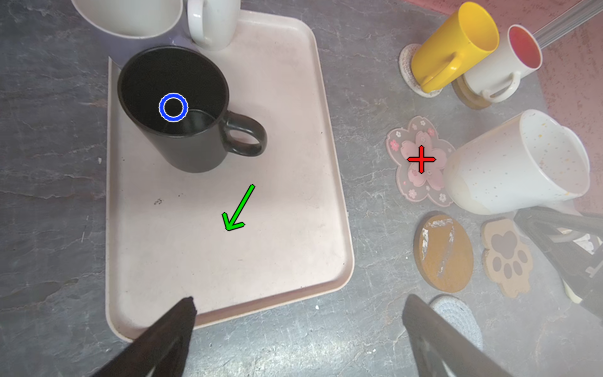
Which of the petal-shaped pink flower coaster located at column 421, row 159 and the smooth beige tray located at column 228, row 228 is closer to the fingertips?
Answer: The smooth beige tray.
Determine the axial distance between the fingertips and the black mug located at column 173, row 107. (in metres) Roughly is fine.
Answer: 0.20 m.
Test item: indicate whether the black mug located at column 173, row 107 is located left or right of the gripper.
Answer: Left.
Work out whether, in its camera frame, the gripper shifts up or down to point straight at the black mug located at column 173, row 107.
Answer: Up.
